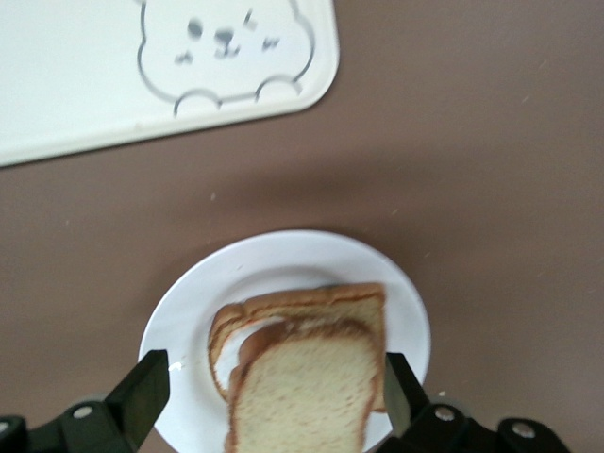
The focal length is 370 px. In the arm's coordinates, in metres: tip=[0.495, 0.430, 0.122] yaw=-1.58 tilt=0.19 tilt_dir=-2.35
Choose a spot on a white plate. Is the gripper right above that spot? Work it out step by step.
White plate: at (281, 260)
Where the gripper would land: (267, 272)
Error right in the picture ≈ 0.011 m
Error up in the picture ≈ 0.010 m
Picture right, in the arm's axes = (cos(yaw), sin(yaw)) = (cos(-1.58), sin(-1.58)) = (-0.009, -1.000)
Picture up, in the arm's axes = (-sin(yaw), cos(yaw)) = (1.000, -0.009)
Move = error right × picture right + error up × picture up = 0.011 × (-0.009, -1.000) + 0.010 × (1.000, -0.009) = (0.010, -0.011) m
New position = tip + move = (0.495, 0.430) + (0.010, -0.011) = (0.505, 0.419) m
Distance to move = √(0.010² + (-0.011)²) = 0.015 m
Lined up (within 0.02 m)? 0.015 < 0.02, so yes
